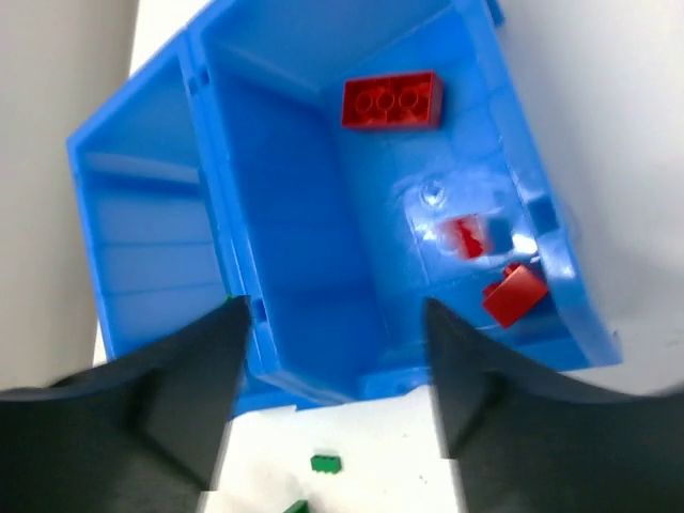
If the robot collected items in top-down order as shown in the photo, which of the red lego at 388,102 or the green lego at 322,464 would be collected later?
The green lego.
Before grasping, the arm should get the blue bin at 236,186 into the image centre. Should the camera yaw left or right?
Left.
